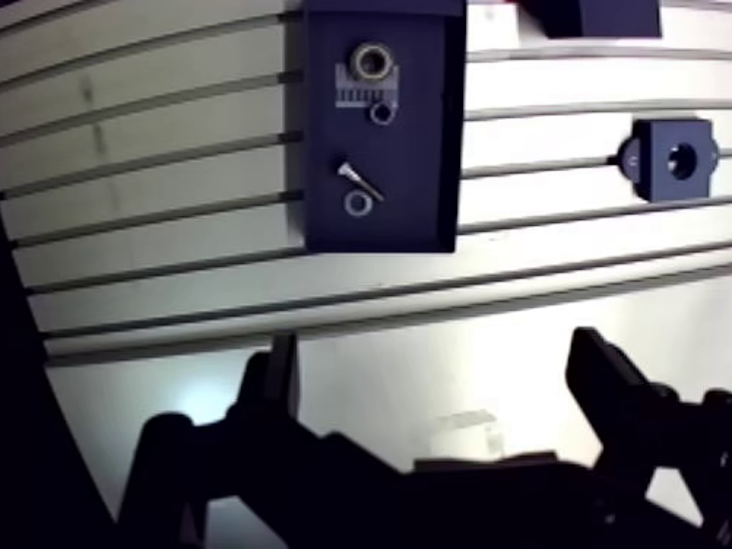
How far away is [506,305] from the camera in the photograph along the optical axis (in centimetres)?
51.5

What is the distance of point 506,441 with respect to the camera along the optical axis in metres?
0.570

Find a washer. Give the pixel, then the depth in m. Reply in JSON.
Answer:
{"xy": [358, 205], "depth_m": 0.469}

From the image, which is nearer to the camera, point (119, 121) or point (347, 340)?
point (119, 121)

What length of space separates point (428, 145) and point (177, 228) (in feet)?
0.746

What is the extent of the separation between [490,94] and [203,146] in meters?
0.244

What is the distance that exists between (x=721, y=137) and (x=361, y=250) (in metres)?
0.383

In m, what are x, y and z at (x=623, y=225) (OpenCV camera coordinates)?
(0.248, -0.047, 0.500)

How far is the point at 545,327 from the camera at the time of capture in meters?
0.521

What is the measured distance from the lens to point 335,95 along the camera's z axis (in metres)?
0.434

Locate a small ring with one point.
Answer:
(380,111)

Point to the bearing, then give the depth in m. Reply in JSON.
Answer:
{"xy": [371, 62], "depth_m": 0.425}

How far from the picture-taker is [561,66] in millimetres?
442

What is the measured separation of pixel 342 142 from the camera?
0.449 m

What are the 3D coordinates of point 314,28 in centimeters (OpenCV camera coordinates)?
(-3.9, -19.5, 41.3)

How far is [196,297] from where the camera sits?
0.496 m

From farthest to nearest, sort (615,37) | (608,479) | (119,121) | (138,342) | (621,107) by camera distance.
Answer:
1. (138,342)
2. (621,107)
3. (119,121)
4. (615,37)
5. (608,479)

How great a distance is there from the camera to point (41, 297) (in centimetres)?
48.4

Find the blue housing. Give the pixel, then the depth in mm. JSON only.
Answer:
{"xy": [672, 158], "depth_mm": 478}

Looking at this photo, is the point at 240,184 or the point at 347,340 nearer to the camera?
the point at 240,184

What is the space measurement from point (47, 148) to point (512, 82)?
16.16 inches
